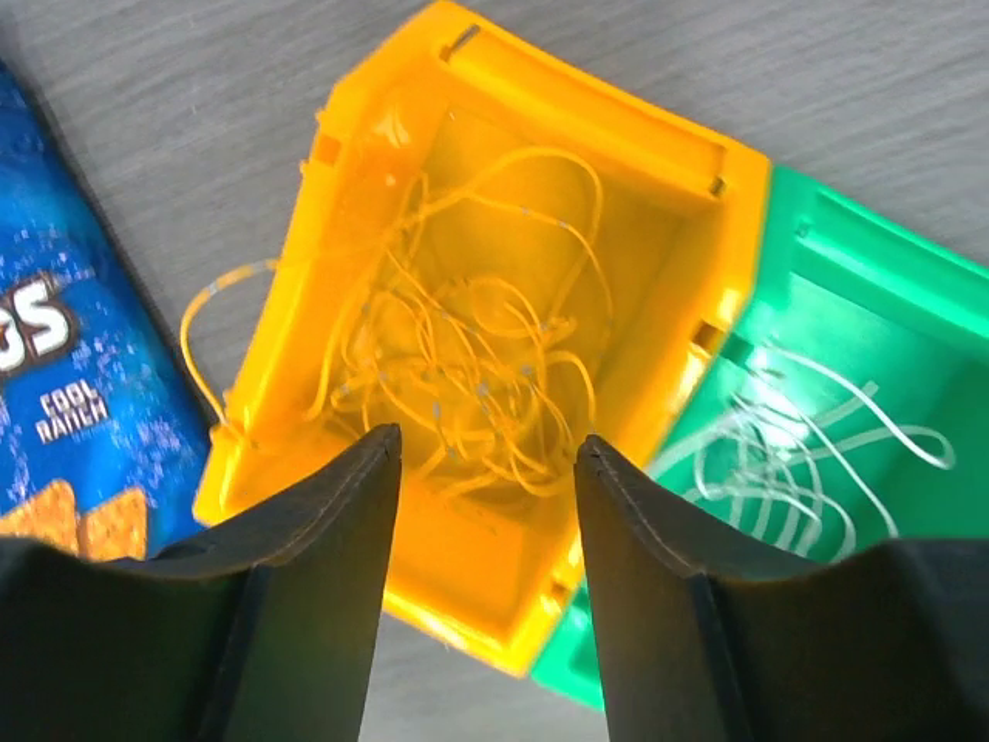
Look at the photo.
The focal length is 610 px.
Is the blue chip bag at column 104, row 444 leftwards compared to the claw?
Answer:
Yes.
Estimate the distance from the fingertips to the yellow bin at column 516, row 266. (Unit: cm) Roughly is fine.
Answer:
11 cm away.
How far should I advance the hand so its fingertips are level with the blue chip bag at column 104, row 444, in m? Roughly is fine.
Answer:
About 0.05 m.
